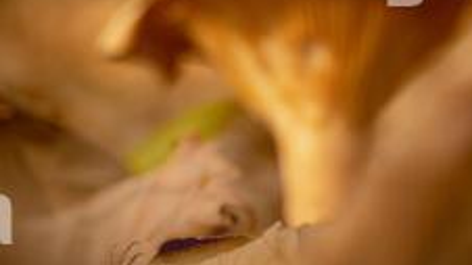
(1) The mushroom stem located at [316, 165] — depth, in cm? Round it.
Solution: 28 cm
